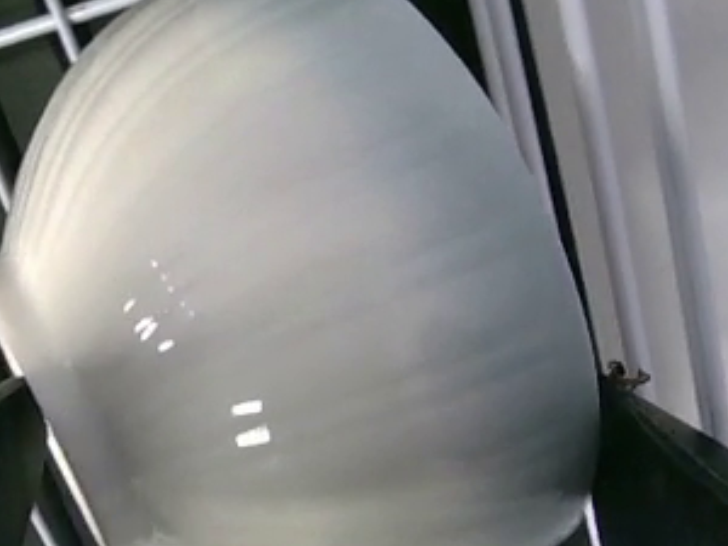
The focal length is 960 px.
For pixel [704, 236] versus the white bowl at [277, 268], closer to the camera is the white bowl at [277, 268].
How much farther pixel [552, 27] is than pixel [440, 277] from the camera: 9.1 centimetres.
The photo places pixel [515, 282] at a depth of 12.8 centimetres.
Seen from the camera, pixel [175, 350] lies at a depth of 12.6 centimetres.
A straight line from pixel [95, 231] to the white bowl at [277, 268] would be 2.6 centimetres long.
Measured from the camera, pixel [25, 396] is 14.0 centimetres away.
